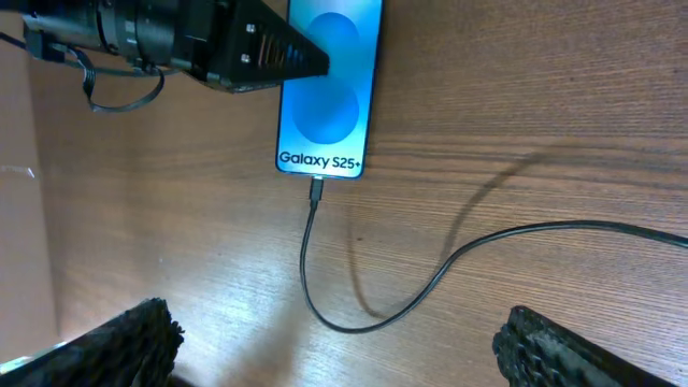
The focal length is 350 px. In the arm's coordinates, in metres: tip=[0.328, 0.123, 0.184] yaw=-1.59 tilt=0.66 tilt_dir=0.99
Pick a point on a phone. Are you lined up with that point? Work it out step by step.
Phone: pixel (328, 98)
Spot straight below the gripper: (486, 220)
Error right in the image ≈ -0.127 m
Error up in the image ≈ 0.097 m
Image right, in the arm's axes = (cos(yaw), sin(yaw)) = (cos(-1.59), sin(-1.59)) = (-0.019, -1.000)
Image up, in the arm's axes = (-sin(yaw), cos(yaw)) = (1.000, -0.019)
Move = error right * image right + error up * image up = -0.127 * (-0.019, -1.000) + 0.097 * (1.000, -0.019) = (0.099, 0.125) m
New position = tip + move = (0.328, 0.123) + (0.099, 0.125) = (0.427, 0.248) m
Distance to move = sqrt(0.099^2 + 0.125^2) = 0.159 m
Lined up (within 0.02 m)? 0.159 >= 0.02, so no
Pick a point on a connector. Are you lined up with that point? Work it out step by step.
Connector: pixel (314, 194)
Spot straight below the gripper: (486, 220)
Error right in the image ≈ -0.149 m
Error up in the image ≈ 0.012 m
Image right, in the arm's axes = (cos(yaw), sin(yaw)) = (cos(-1.59), sin(-1.59)) = (-0.019, -1.000)
Image up, in the arm's axes = (-sin(yaw), cos(yaw)) = (1.000, -0.019)
Move = error right * image right + error up * image up = -0.149 * (-0.019, -1.000) + 0.012 * (1.000, -0.019) = (0.015, 0.149) m
New position = tip + move = (0.328, 0.123) + (0.015, 0.149) = (0.343, 0.272) m
Distance to move = sqrt(0.015^2 + 0.149^2) = 0.150 m
Lined up (within 0.02 m)? 0.150 >= 0.02, so no
